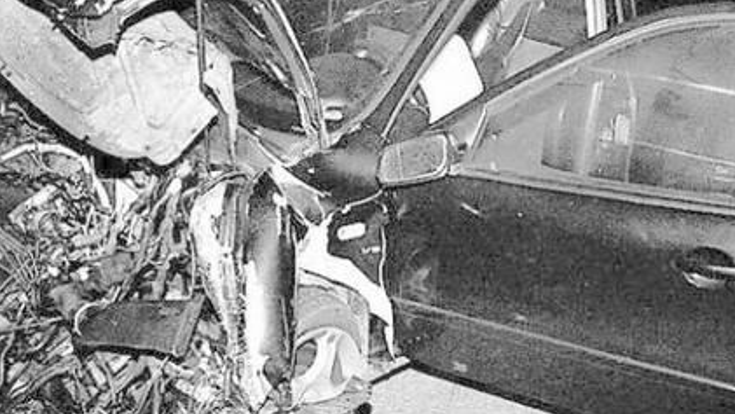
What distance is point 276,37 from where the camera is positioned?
3.71m

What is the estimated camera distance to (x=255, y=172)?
3930mm

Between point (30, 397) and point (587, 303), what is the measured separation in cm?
187

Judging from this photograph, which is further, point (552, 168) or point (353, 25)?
point (353, 25)

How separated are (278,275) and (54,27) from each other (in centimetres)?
109

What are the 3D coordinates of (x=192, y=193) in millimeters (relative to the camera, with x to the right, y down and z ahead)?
(-614, -50, 3807)

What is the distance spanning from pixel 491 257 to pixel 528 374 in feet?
1.38

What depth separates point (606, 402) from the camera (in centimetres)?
366

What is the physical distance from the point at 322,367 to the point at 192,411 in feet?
1.55

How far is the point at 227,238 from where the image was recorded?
3.47m

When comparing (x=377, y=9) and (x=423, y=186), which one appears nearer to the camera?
(x=423, y=186)

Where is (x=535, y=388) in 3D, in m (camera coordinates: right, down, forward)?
(0.57, 0.61, 3.75)

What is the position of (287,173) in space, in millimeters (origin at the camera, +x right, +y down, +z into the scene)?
(-278, -116, 3749)

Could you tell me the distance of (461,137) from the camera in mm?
3640

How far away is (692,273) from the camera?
343 cm

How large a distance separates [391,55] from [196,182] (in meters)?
0.93

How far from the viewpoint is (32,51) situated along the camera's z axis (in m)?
3.72

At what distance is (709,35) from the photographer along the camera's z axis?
3521 mm

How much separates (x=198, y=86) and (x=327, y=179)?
554mm

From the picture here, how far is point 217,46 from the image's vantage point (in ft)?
12.9

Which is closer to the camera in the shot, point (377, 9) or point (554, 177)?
point (554, 177)
